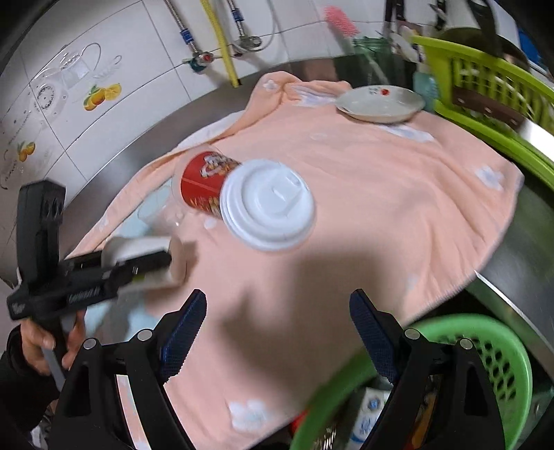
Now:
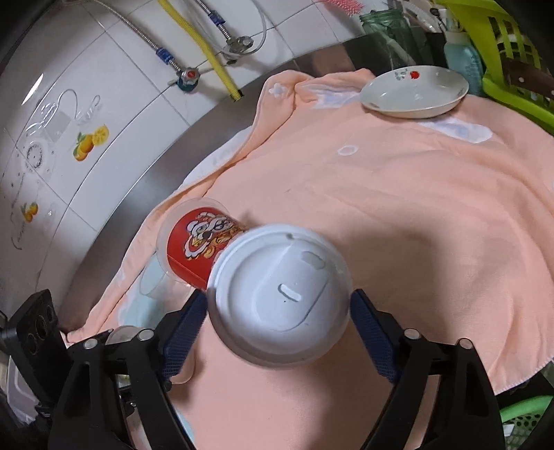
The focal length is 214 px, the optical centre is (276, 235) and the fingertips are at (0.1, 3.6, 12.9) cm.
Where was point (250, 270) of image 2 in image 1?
[255, 177]
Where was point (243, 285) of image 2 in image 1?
[250, 185]
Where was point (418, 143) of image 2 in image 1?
[374, 137]
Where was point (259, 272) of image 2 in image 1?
[260, 179]
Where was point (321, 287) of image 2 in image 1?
[297, 195]
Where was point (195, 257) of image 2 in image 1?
[210, 176]
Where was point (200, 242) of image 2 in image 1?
[216, 167]
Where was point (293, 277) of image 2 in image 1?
[280, 186]
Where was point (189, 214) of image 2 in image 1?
[203, 153]
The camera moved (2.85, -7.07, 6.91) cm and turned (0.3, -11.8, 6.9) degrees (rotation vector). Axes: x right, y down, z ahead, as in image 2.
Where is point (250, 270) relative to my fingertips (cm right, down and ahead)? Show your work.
Match in image 1: (255, 177)
Lens distortion: small
Corrected for the turn = (255, 177) rotated by (-0.3, 11.8, -6.9) degrees = (292, 179)
Disparity in y = 179 - 270 = -91 px
Pixels from centre = 179 - 235 = -56 px
Depth = (focal length * move down - pixels from centre * move ahead) / disparity = (214 * (-7.07) - (-56) * 6.91) / (-91) = (-1512.98 - (-386.96)) / (-91) = -1126.02 / (-91) = 12.4 cm
Right of the camera = (x - centre x) * depth / focal length = (250 - 276) * 12.4 / 214 = -1.5 cm
Down from the camera = (y - centre y) * depth / focal length = (270 - 235) * 12.4 / 214 = 2.0 cm
From the fingertips = (right, down, depth) - fingertips = (-1.5, 2.0, 12.4) - (0.1, 3.6, 12.9) = (-1.6, -1.6, -0.5) cm
Between the fingers? maybe
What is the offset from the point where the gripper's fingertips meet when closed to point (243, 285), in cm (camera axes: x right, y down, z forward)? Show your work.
Match in image 1: (250, 185)
Lens distortion: small
Corrected for the turn = (250, 185) rotated by (-0.3, 11.8, -6.9) degrees = (288, 187)
Disparity in y = 187 - 285 = -98 px
Pixels from centre = 187 - 235 = -48 px
Depth = (focal length * move down - pixels from centre * move ahead) / disparity = (214 * (-7.07) - (-48) * 6.91) / (-98) = (-1512.98 - (-331.68)) / (-98) = -1181.3 / (-98) = 12.1 cm
Right of the camera = (x - centre x) * depth / focal length = (243 - 276) * 12.1 / 214 = -1.9 cm
Down from the camera = (y - centre y) * depth / focal length = (285 - 235) * 12.1 / 214 = 2.8 cm
From the fingertips = (right, down, depth) - fingertips = (-1.9, 2.8, 12.1) - (0.1, 3.6, 12.9) = (-2.0, -0.8, -0.8) cm
Between the fingers? maybe
